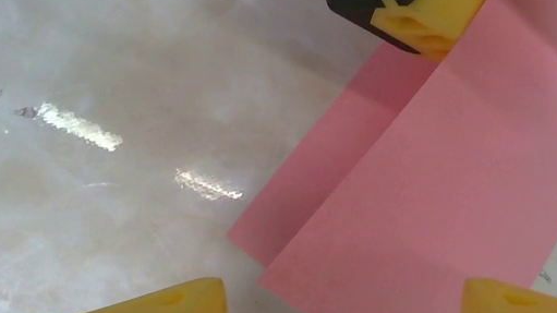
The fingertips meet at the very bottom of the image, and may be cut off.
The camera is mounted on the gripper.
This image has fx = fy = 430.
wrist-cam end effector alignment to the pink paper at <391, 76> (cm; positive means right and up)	[1.8, 2.4]
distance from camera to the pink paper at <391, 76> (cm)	15.7
